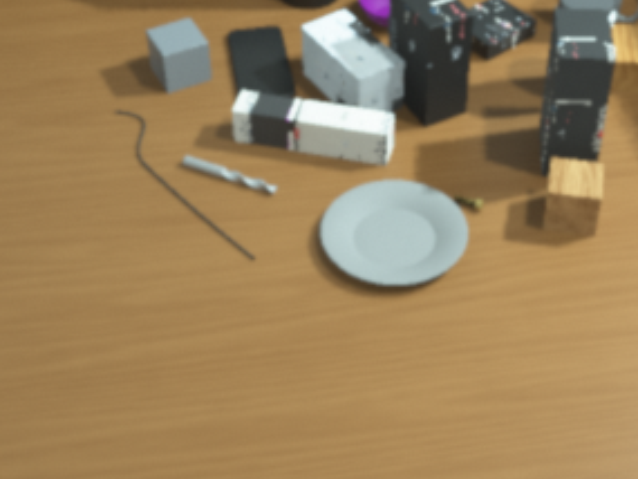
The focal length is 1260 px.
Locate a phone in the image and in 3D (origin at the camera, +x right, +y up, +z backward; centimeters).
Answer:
(260, 61), at (-7.4, 22.7, -160.1)

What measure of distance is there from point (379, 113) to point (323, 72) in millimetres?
119

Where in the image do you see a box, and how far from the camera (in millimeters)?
(314,128), 1457 millimeters

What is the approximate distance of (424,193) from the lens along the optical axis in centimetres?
141.6

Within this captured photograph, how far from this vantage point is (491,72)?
1.588m

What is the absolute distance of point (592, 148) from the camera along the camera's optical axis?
55.60 inches

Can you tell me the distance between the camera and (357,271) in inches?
52.46

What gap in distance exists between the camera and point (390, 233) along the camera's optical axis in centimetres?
138.5

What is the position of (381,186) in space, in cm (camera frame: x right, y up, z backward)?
(7.1, 6.0, -142.4)

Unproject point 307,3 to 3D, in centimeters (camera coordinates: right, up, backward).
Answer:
(-1.5, 31.7, -168.3)

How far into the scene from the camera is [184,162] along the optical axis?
1.469 metres

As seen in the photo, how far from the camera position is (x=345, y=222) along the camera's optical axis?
139.2 centimetres

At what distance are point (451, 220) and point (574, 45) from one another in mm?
231

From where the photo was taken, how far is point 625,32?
156.5 cm
